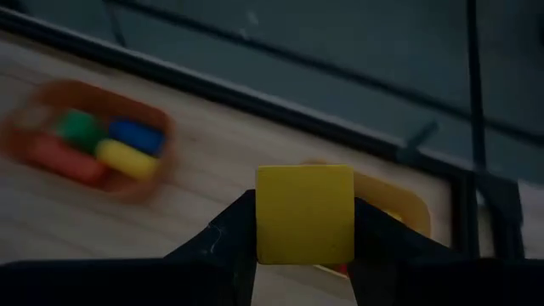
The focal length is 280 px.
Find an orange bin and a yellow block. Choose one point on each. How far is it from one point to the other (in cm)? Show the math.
Orange bin: pixel (63, 94), depth ≈ 31.3 cm
Yellow block: pixel (304, 211), depth ≈ 8.5 cm
Gap in the image plane ≈ 26.4 cm
Depth gap = 31.3 - 8.5 = 22.8 cm
Total distance = √(gap in the image plane² + depth gap²) = √(26.4² + 22.8²) = 34.9 cm
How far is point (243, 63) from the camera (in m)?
1.573
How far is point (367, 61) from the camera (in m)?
1.717
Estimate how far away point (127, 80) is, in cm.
39.0
